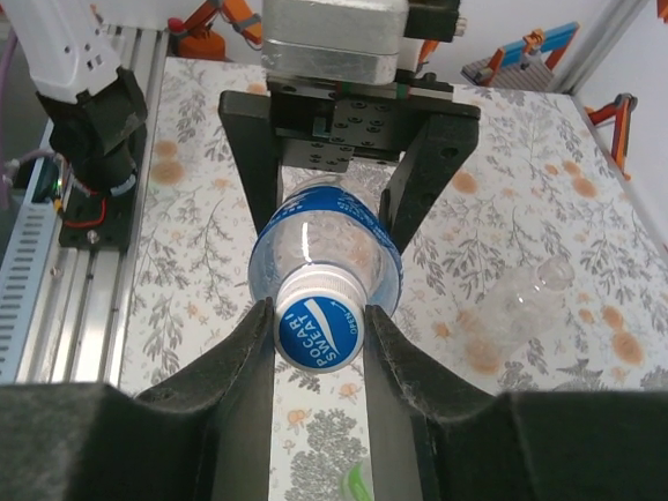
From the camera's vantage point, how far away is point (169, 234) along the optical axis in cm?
51.9

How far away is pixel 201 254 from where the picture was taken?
1.680 ft

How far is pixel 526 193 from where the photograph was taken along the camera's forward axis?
0.670 m

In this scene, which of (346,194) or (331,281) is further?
(346,194)

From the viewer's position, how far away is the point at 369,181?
623mm

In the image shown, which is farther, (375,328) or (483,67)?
(483,67)

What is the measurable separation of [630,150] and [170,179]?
2.407 feet

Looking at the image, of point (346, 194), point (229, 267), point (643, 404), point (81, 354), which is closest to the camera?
point (643, 404)

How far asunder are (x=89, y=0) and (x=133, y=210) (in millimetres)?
383

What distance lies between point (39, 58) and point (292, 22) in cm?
35.9

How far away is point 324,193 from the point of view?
19.2 centimetres

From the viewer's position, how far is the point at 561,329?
549 mm

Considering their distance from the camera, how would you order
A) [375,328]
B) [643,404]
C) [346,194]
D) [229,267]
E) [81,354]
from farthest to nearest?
[229,267] > [81,354] > [346,194] > [375,328] > [643,404]

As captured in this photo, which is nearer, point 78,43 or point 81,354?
point 78,43

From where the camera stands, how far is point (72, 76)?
0.387m

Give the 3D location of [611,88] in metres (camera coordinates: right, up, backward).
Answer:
(0.489, 0.286, -0.802)

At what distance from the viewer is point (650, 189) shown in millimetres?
727

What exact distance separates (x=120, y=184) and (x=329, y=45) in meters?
0.451

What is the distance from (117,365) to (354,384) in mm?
416

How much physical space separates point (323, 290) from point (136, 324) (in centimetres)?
37.8

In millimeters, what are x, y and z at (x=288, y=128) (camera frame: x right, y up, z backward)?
(-23, 62, -232)

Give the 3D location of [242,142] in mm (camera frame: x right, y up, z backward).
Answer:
(-40, 47, -197)

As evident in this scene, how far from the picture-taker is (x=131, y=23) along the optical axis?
2.331 ft
